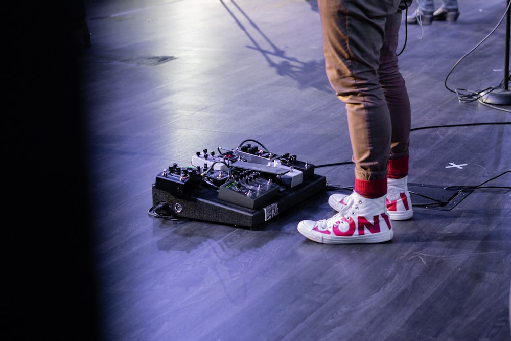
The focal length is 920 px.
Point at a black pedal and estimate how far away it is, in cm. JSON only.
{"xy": [249, 191], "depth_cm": 297.9}
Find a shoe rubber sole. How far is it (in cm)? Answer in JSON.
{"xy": [345, 240], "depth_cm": 284.0}
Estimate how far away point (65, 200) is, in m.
1.40
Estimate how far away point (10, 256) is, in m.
1.39
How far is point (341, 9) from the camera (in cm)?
260.4
